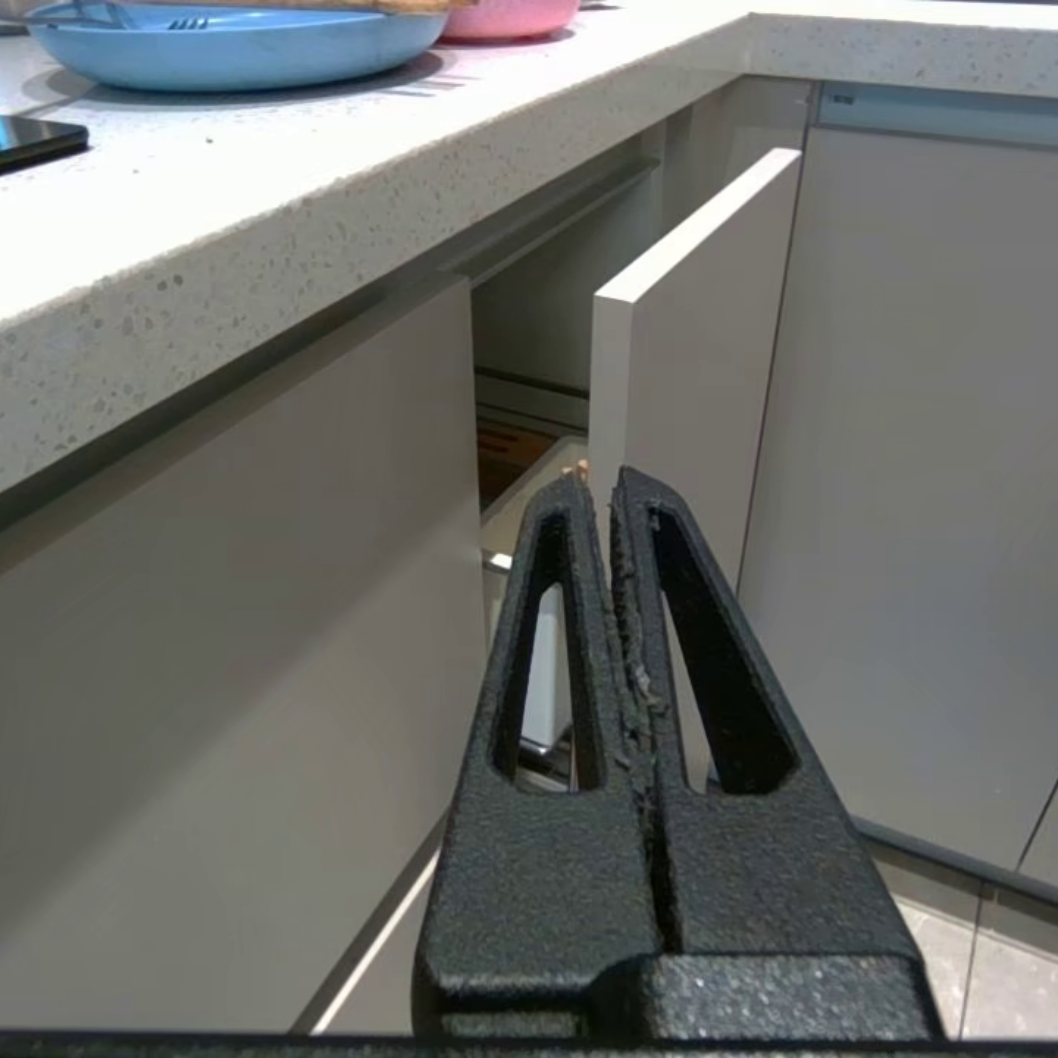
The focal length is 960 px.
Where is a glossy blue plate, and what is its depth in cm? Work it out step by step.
Position in the image: (246, 49)
Edge pixels: (41, 45), (417, 54)
Size in pixels = √((417 − 41)² + (54 − 45)²) = 376 px
Physical size ≈ 16.1 cm
Depth = focal length × physical size / size in pixels = 960 × 16.1 / 376 = 41.1 cm
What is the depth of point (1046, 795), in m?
0.878
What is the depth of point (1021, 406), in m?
0.706
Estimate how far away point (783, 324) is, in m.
0.757
